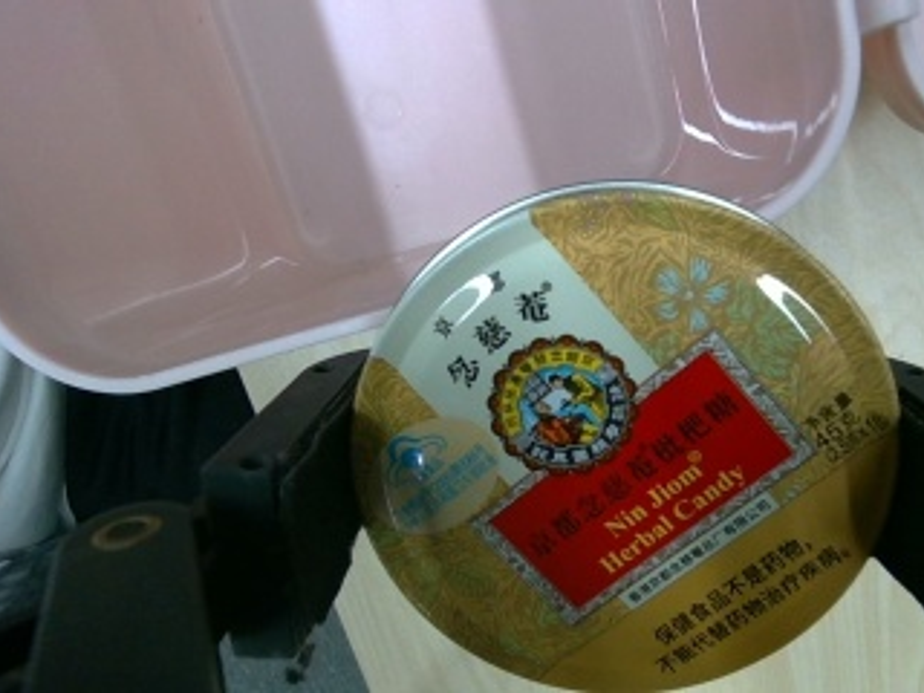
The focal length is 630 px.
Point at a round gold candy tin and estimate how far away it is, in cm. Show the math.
Pixel: (625, 434)
Opposite edges: (356, 436), (896, 436)
Apparent span = 896 − 356 = 540 px
True span ≈ 6.2 cm
Depth = focal length × true span / apparent span = 630 × 6.2 / 540 = 7.2 cm
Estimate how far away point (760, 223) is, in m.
0.07
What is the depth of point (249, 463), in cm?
6.2
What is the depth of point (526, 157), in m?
0.23
